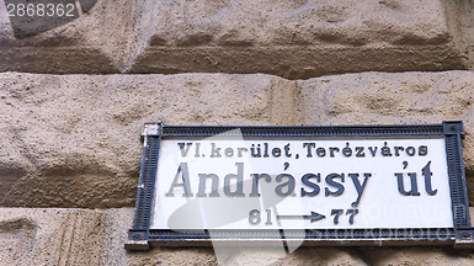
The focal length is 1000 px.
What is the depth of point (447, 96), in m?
2.380
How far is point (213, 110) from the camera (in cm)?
236.2
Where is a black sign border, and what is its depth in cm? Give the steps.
Location: (307, 237)
Edges: (137, 192), (464, 190)
Span in the image = sqrt((464 - 137)^2 + (192 - 190)^2) = 327 px
Real span: about 70.3 cm
Distance from the camera = focal length * real span / span in the image = 1000 * 70.3 / 327 = 215.0 cm
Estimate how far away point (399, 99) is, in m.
2.379
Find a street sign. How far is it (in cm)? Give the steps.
Location: (303, 186)
Edges: (138, 189), (463, 186)
Span in the image = sqrt((463 - 138)^2 + (189 - 186)^2) = 325 px
Real span: about 71.2 cm
Distance from the camera = focal length * real span / span in the image = 1000 * 71.2 / 325 = 219.1 cm
